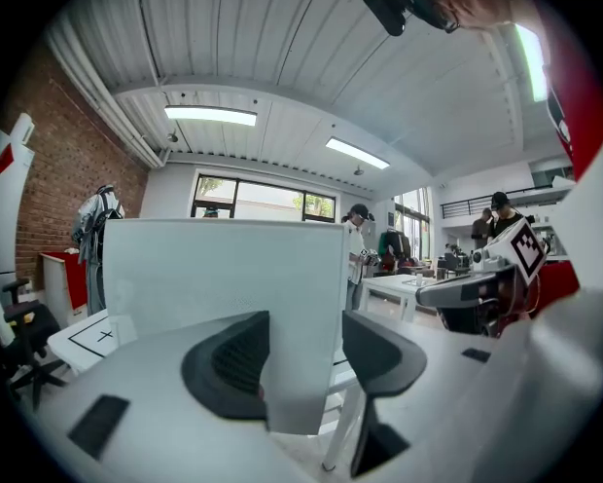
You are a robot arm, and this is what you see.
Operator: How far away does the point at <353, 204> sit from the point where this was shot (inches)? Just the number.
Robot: 153.6
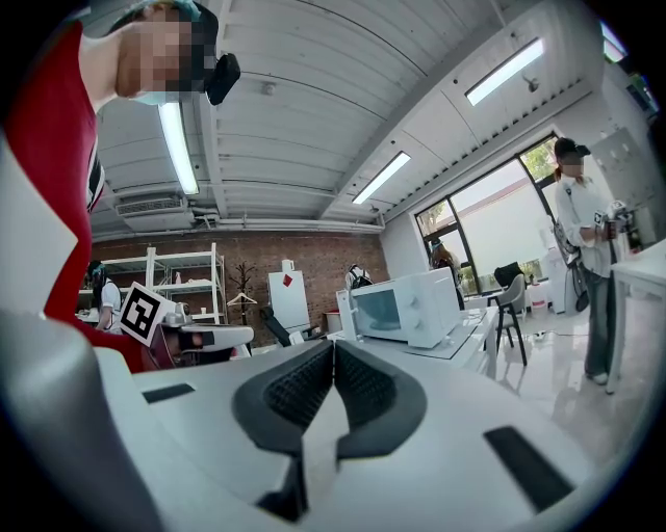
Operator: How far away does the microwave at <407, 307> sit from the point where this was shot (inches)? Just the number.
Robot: 19.2
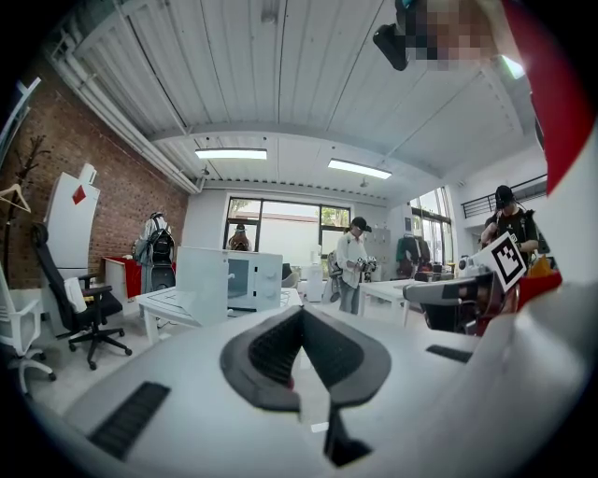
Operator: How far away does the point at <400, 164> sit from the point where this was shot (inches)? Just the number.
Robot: 79.2
